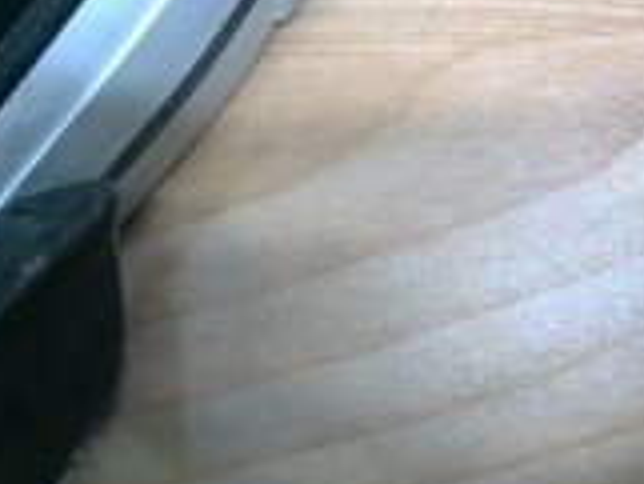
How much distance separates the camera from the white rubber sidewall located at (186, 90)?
4.2 inches
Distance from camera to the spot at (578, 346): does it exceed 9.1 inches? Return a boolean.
false
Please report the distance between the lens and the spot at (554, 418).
3.9 inches
